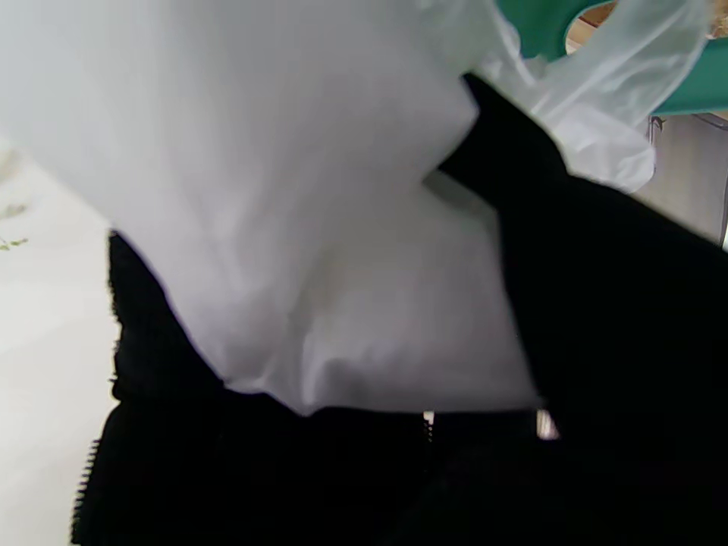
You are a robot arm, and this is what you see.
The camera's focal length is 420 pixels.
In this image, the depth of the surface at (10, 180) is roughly 27 cm.
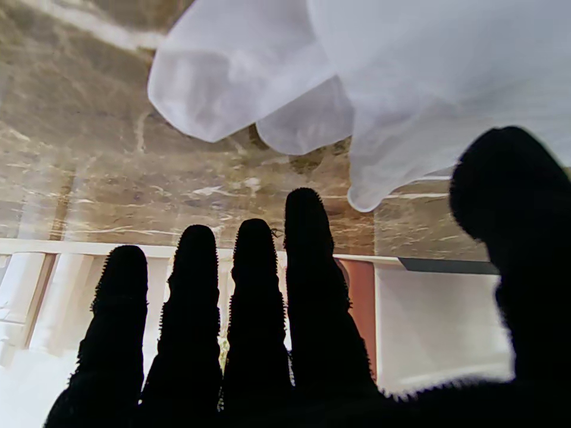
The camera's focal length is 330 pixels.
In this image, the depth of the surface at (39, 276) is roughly 49 cm.
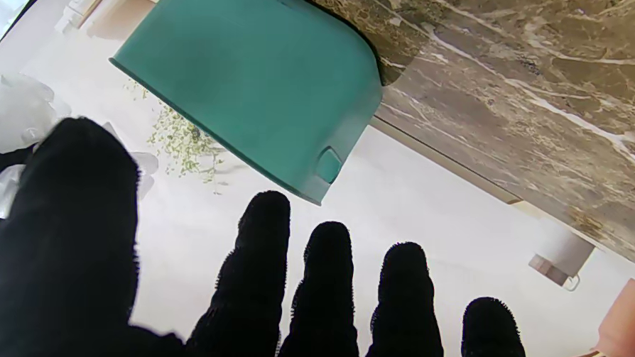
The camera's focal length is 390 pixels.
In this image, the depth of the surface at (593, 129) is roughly 26 cm.
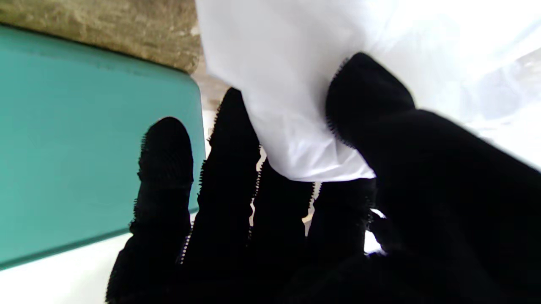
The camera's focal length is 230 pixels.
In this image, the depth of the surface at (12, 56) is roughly 14 cm.
